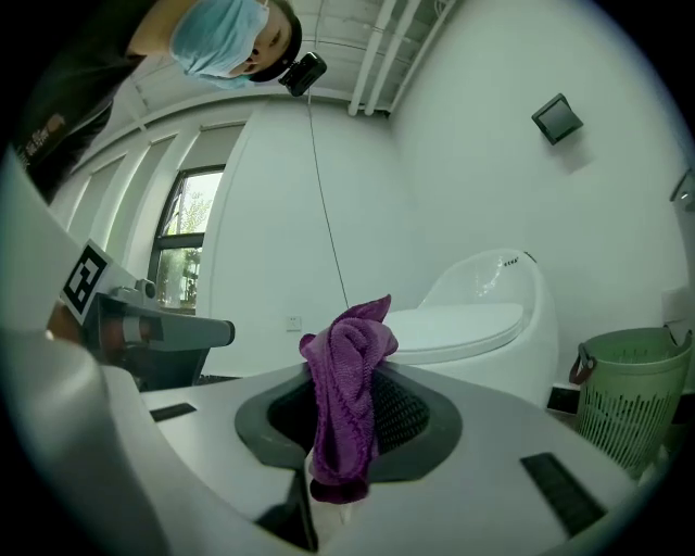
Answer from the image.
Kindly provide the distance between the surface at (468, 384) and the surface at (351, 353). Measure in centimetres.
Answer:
Approximately 6.5 cm
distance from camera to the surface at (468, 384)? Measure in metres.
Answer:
Approximately 0.064 m
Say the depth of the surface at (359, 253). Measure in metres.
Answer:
Approximately 1.081 m
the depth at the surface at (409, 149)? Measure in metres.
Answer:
Approximately 1.220 m
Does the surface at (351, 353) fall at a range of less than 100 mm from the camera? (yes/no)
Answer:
Yes
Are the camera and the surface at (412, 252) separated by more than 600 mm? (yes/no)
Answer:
Yes
